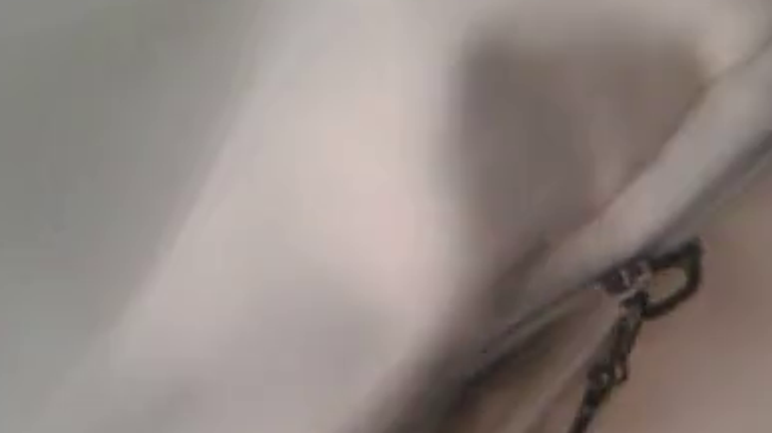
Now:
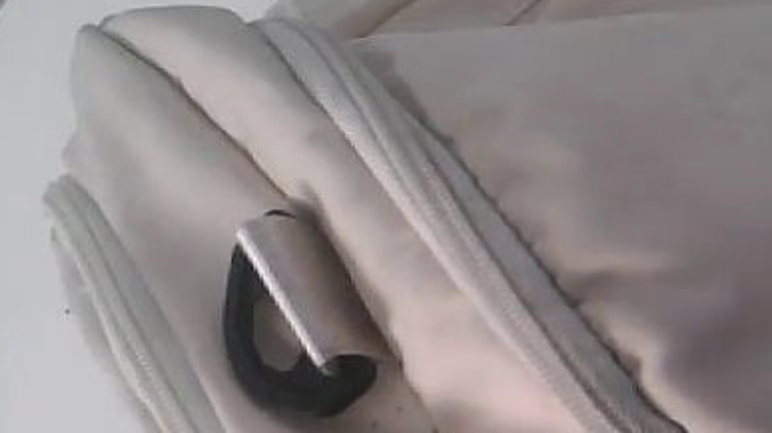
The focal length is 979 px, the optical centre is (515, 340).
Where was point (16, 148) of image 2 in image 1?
out of view
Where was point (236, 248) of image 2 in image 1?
out of view
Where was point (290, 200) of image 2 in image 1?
out of view
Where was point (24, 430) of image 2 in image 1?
out of view
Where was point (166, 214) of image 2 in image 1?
out of view
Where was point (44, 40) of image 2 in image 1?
out of view
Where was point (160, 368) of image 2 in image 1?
out of view
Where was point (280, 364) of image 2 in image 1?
out of view
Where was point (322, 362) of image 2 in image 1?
out of view
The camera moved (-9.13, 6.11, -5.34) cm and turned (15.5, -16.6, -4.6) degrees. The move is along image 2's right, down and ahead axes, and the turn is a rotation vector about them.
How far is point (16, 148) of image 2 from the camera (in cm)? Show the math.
In image 1: out of view, so can't triangulate
Depth ≈ 52.7 cm
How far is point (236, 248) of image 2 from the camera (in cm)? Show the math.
In image 1: out of view, so can't triangulate
Depth ≈ 20.5 cm
